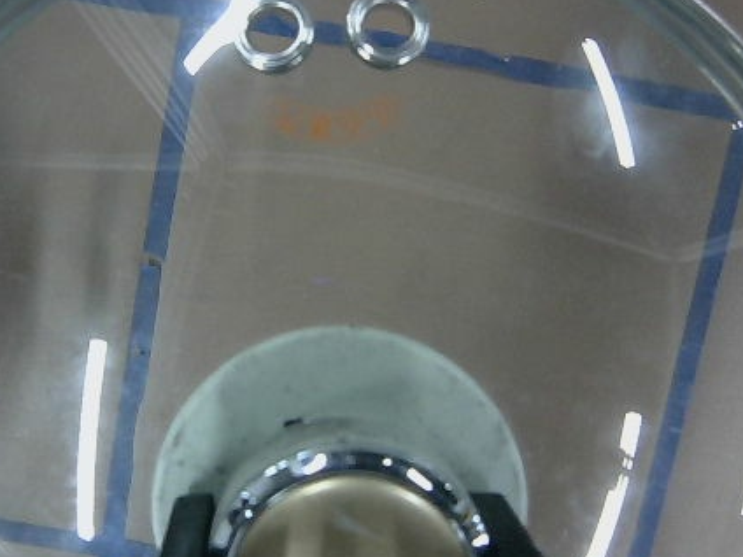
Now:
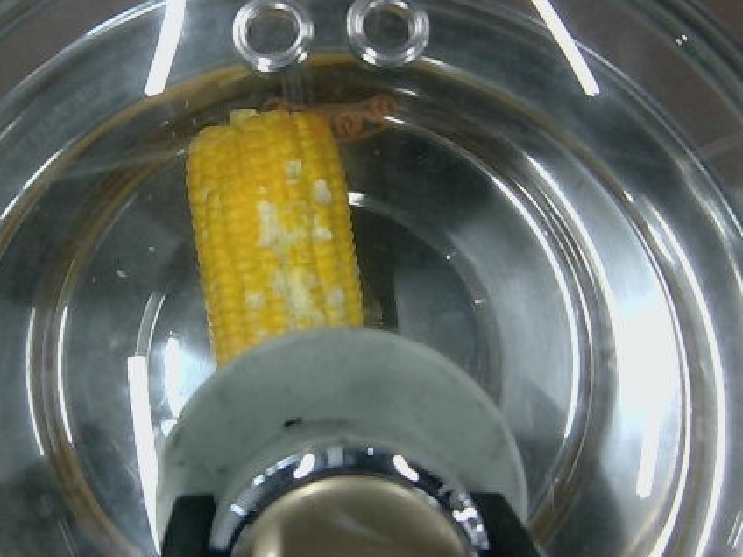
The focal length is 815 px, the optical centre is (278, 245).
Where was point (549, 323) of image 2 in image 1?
out of view
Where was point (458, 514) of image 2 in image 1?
moved
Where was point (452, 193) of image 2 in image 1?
out of view
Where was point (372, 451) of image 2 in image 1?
moved
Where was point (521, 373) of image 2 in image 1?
out of view
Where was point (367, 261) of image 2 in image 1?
out of view
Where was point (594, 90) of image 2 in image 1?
out of view
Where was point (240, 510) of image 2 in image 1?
moved
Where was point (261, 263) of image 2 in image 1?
out of view
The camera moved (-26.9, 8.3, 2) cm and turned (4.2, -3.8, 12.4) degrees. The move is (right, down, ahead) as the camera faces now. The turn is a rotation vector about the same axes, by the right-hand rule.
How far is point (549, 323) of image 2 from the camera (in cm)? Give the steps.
Match in image 1: out of view, so can't triangulate
Depth by eye ≈ 28.1 cm
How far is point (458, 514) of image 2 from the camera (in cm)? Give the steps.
Match in image 1: it moved, so can't triangulate
Depth by eye ≈ 13.2 cm
